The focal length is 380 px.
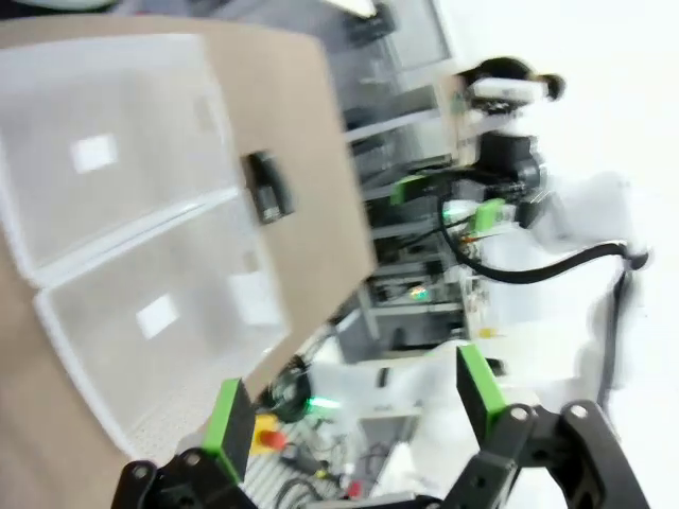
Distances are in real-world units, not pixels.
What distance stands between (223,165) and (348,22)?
3.272 meters

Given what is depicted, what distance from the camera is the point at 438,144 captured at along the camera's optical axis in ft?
11.951

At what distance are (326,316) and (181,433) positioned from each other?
43.7cm

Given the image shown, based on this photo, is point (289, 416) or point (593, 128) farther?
point (593, 128)

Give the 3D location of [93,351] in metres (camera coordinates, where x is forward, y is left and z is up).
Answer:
(0.347, 0.266, -0.098)

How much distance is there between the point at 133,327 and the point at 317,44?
74.9 centimetres

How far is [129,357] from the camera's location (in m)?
0.387

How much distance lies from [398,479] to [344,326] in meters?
1.583

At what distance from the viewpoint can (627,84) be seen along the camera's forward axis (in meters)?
2.690

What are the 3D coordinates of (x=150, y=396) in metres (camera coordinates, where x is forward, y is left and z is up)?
(0.403, 0.229, -0.162)

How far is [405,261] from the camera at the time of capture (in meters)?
2.719

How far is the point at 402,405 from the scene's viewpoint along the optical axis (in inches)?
30.69

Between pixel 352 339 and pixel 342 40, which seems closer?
pixel 352 339

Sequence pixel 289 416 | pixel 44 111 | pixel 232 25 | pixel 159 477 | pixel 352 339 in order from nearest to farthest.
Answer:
pixel 159 477 → pixel 44 111 → pixel 232 25 → pixel 289 416 → pixel 352 339

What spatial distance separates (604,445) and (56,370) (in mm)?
430

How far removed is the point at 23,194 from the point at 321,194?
580 millimetres

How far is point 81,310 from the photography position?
0.340m

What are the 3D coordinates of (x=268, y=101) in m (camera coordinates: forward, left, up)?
(0.653, 0.132, 0.290)

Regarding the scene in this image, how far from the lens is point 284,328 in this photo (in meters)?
0.533

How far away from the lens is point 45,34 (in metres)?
0.282

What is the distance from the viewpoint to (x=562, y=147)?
313.6 cm

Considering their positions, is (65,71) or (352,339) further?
(352,339)

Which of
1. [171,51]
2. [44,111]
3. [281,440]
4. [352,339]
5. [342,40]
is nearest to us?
[44,111]
